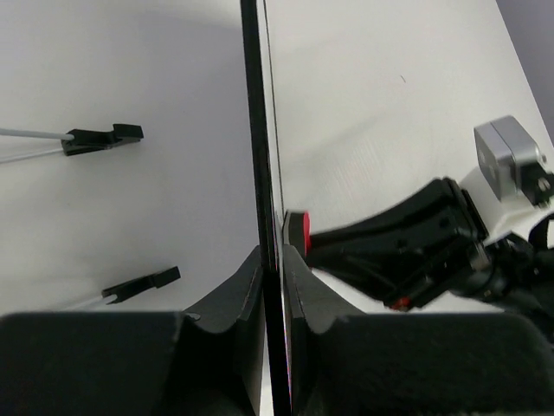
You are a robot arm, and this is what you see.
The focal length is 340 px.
### Need to know if pixel <497, 167> is further from the camera than pixel <473, 184>.
Nope

### how far is pixel <323, 131> from pixel <473, 184> in real life
23.2 cm

### How far does the camera sit from pixel <323, 131>?
44.6 cm

### Which lies at the greater depth: pixel <188, 211> or pixel <278, 12>?
Pixel <278, 12>

### In the actual world, pixel <193, 138> is how far from pixel <497, 167>?
29.0 cm

### need distance pixel <245, 122> to pixel <188, 211>
12.4 cm

